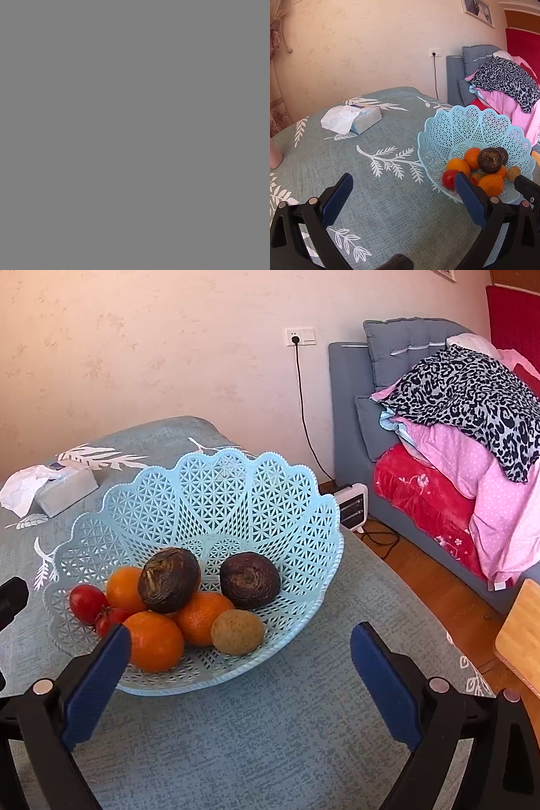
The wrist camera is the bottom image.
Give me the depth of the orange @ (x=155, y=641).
14.2 centimetres

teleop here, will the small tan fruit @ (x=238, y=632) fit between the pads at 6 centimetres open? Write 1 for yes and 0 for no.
1

